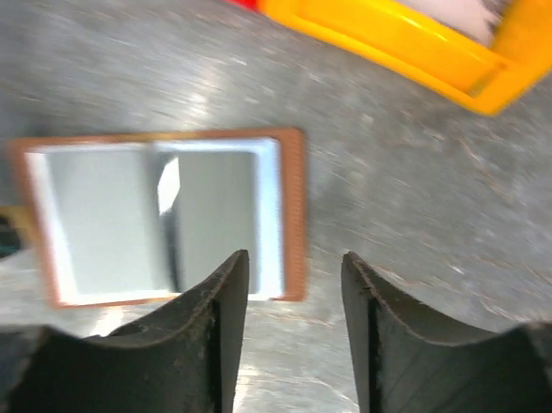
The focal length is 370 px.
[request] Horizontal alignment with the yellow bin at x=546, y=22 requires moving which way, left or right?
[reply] Right.
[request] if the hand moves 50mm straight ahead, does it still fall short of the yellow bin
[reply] Yes.
